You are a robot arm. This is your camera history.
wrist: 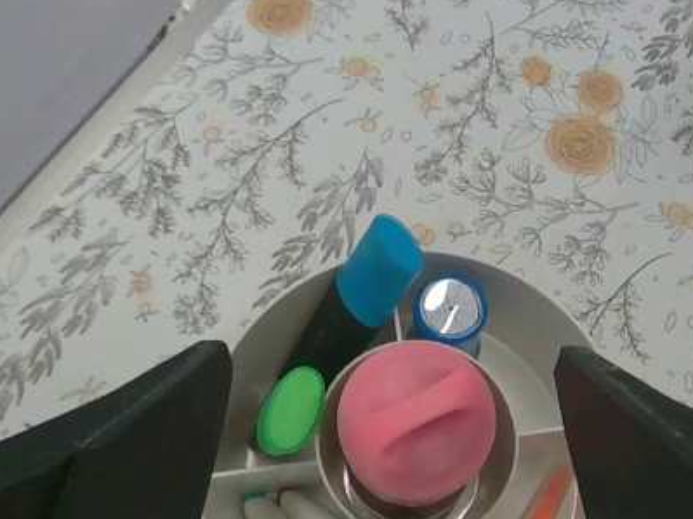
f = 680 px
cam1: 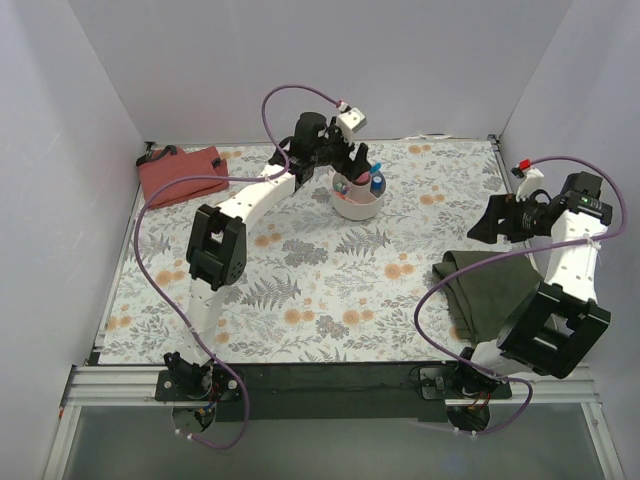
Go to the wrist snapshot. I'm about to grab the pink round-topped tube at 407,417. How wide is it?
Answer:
42 millimetres
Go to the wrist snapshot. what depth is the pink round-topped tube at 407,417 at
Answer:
171 millimetres
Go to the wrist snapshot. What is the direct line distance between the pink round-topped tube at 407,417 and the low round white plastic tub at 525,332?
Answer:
120 millimetres
